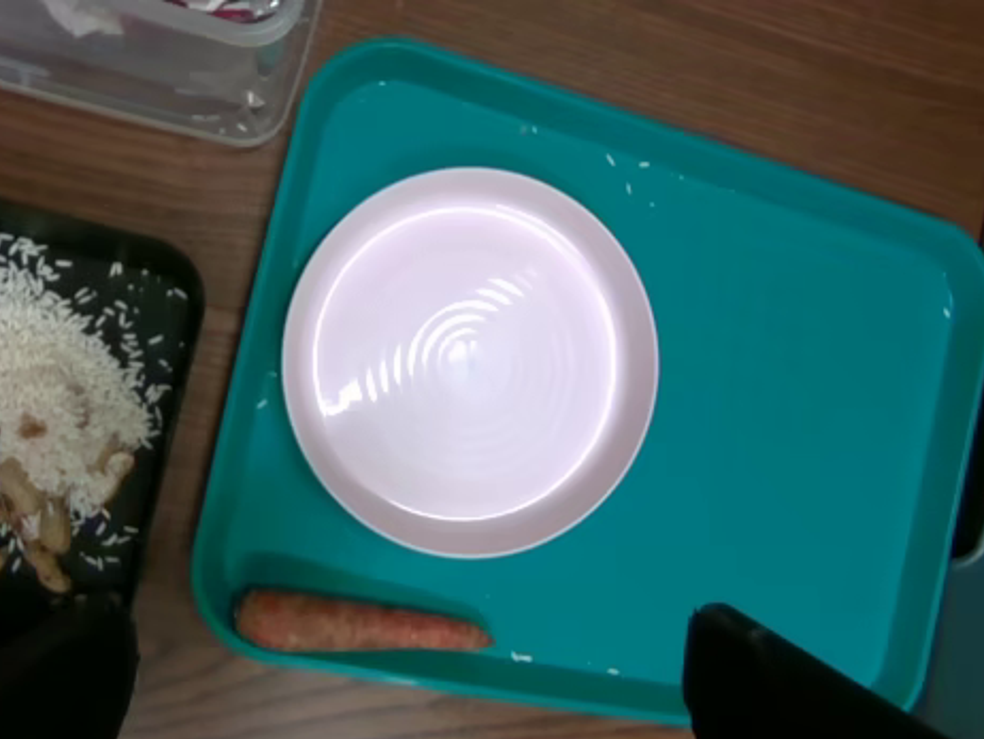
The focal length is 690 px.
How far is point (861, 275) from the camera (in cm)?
39.9
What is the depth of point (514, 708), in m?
0.36
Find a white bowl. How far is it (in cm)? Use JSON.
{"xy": [469, 333], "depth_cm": 34.9}
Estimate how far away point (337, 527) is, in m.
0.34
